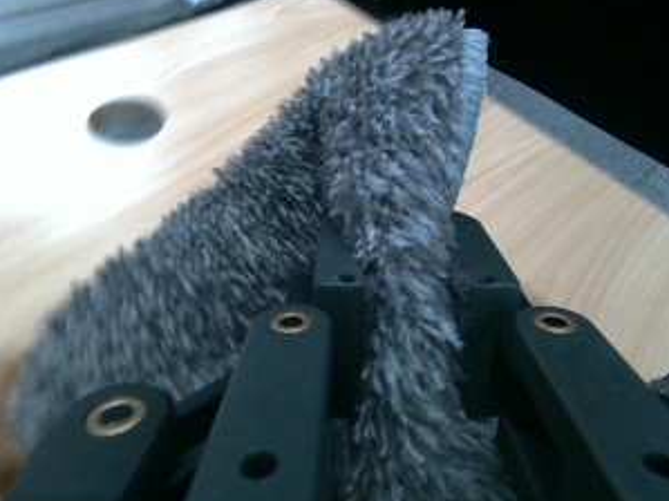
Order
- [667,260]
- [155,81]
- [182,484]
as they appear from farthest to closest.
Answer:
[155,81], [667,260], [182,484]

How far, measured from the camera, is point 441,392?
0.255 ft

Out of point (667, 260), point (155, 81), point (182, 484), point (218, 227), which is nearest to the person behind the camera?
point (182, 484)

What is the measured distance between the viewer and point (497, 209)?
1.085 ft

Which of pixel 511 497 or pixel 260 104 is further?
pixel 260 104

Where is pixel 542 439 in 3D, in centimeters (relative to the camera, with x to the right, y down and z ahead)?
(3.0, 2.7, 6.7)

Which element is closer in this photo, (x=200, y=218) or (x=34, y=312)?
(x=200, y=218)

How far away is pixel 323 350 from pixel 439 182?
47 mm

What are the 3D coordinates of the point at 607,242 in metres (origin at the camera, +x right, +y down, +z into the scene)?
(0.188, -0.005, 0.322)

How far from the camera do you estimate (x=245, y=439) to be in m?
0.06

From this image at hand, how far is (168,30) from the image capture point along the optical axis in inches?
16.47

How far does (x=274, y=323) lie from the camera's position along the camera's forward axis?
78 mm

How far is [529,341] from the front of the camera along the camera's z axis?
0.07 m

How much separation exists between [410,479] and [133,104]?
0.35m

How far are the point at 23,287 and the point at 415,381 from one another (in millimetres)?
252

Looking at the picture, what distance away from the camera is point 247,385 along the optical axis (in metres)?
0.06

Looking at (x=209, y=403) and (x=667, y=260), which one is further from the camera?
(x=667, y=260)

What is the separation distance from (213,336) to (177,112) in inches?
11.14

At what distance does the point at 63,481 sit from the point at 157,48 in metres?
0.41

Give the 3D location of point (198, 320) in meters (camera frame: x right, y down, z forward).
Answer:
(-0.031, 0.016, 0.114)

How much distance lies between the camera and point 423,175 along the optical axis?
0.324 feet

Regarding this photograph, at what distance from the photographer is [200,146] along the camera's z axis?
13.28 inches

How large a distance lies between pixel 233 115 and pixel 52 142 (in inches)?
4.64
